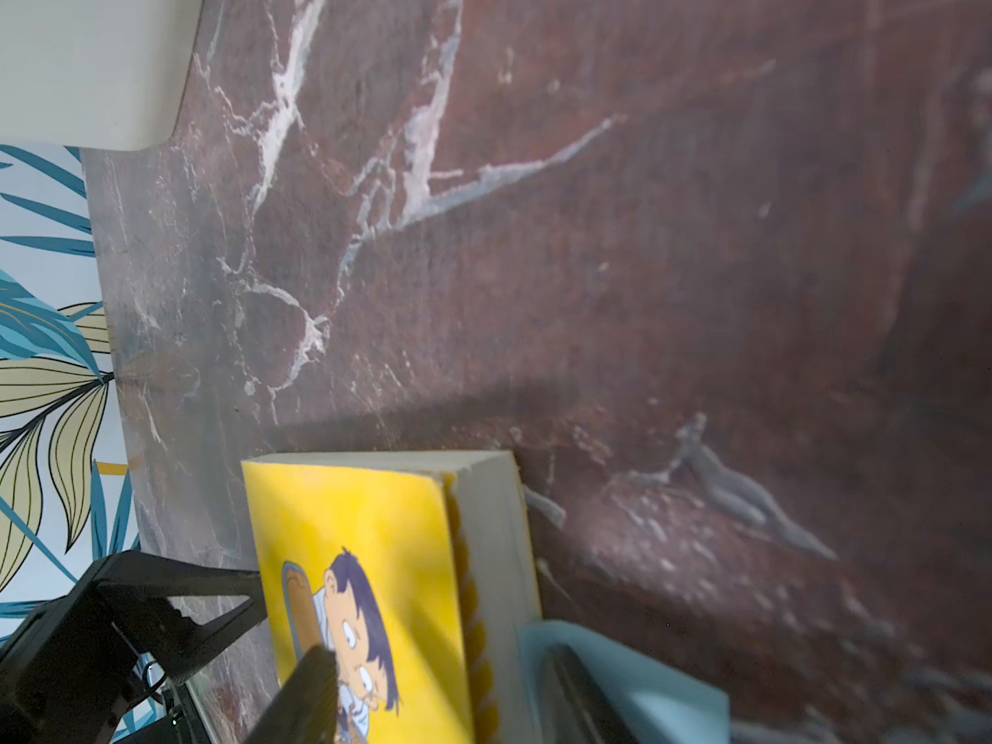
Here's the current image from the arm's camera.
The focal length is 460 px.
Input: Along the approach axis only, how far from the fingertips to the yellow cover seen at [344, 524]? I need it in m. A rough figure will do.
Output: 0.03 metres
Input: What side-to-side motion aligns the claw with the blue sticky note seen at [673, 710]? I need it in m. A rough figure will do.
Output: 0.04 metres right
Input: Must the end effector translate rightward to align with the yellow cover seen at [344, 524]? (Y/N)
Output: N
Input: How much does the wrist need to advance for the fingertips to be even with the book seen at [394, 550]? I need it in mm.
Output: 15 millimetres
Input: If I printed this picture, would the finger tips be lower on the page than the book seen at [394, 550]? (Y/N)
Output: Y
